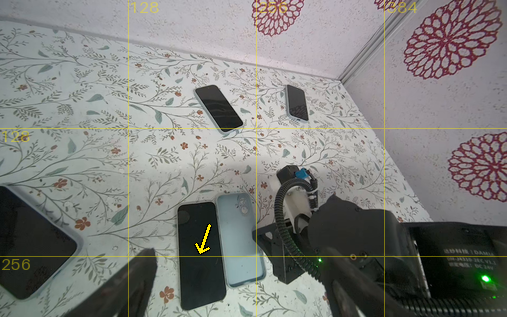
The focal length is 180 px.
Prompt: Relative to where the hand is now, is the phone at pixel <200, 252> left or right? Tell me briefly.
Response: Looks like left.

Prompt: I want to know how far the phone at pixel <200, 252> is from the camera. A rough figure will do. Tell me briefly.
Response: Somewhere near 30 centimetres.

